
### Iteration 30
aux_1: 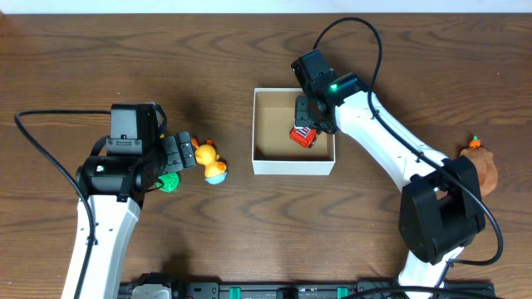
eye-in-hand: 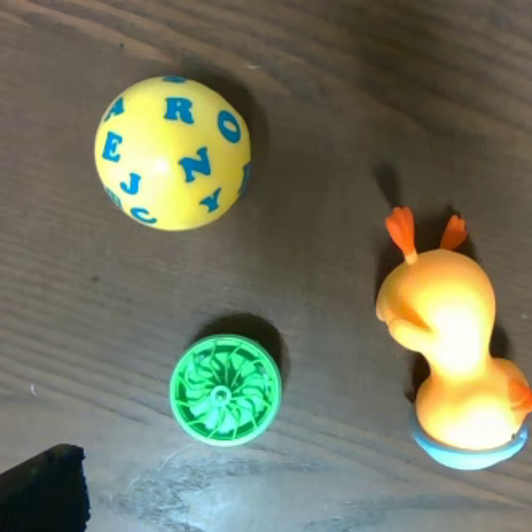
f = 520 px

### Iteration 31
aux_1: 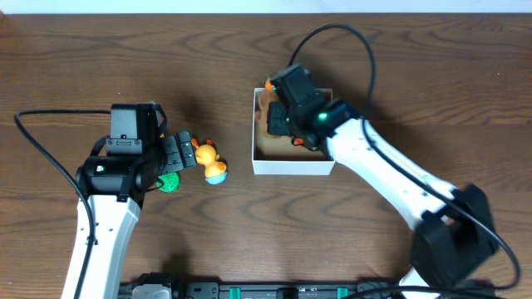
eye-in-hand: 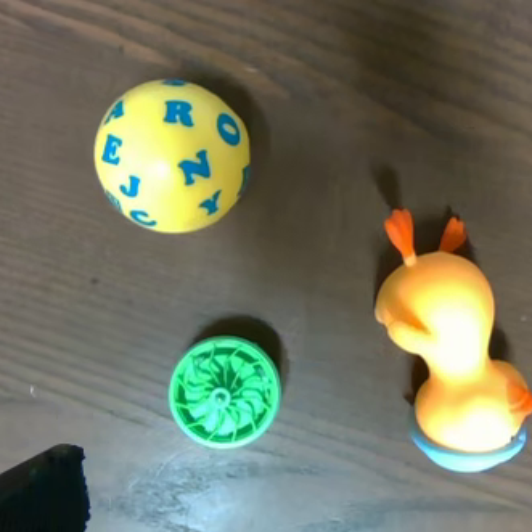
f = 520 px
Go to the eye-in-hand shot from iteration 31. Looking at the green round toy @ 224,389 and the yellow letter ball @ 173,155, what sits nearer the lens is the yellow letter ball.
